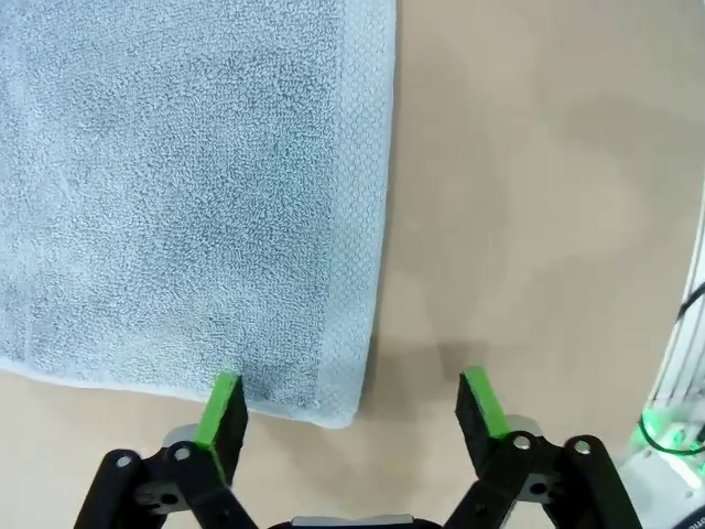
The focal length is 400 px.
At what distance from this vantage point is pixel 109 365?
0.152m

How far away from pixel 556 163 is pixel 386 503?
169 mm

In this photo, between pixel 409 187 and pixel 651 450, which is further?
pixel 651 450

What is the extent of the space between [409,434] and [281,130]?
0.130m

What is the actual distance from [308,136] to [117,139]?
0.238ft

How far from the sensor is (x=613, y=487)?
7.2 cm

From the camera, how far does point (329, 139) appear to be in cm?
12.5

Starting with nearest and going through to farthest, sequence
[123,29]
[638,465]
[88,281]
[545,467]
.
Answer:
[545,467] < [123,29] < [88,281] < [638,465]

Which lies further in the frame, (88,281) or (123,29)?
(88,281)

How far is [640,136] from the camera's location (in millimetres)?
122

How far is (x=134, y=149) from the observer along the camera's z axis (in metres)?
0.126

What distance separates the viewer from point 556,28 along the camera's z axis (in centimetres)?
11.1

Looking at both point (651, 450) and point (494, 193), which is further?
point (651, 450)

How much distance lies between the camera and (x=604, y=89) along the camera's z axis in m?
0.117

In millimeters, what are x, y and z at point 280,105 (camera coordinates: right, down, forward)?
(-23, -54, 122)

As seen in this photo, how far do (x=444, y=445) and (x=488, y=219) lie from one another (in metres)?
0.100

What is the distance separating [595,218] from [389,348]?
0.094 metres

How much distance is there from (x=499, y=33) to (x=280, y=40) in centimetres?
7.4

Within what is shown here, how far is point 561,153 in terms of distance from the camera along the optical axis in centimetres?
12.5

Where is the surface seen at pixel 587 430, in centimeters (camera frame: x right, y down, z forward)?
(11.6, 7.8, 16.1)

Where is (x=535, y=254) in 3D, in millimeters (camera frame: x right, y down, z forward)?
(68, -6, 136)

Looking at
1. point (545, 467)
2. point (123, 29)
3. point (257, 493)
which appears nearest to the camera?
point (545, 467)

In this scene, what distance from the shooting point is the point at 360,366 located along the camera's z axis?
150 millimetres
